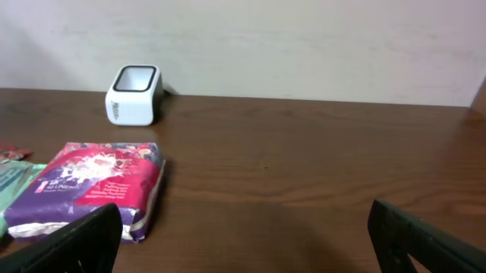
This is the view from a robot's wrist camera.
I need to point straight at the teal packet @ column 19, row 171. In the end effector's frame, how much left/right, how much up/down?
Left: 0.278 m, down: 0.097 m.
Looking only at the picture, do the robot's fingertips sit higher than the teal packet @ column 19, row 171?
No.
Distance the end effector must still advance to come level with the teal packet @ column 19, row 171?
0.185 m.
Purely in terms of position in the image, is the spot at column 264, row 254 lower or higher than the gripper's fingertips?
Lower.
